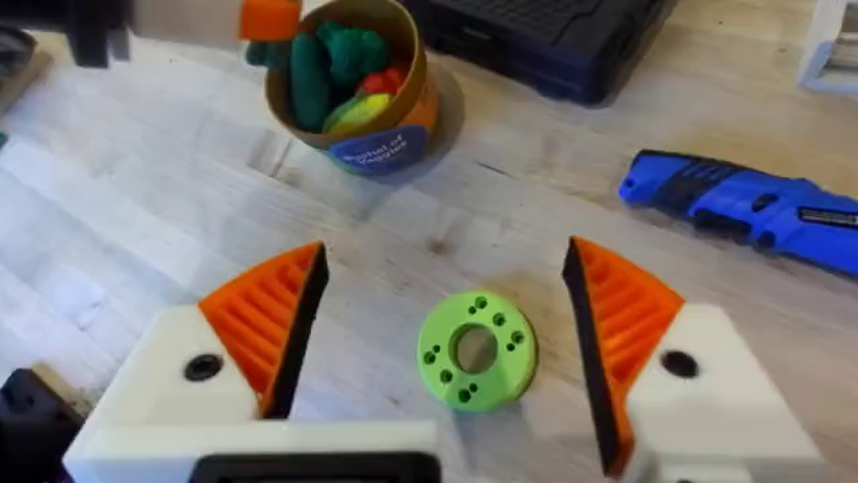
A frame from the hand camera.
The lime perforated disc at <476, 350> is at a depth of 38 centimetres.
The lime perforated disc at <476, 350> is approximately 9 centimetres in width.
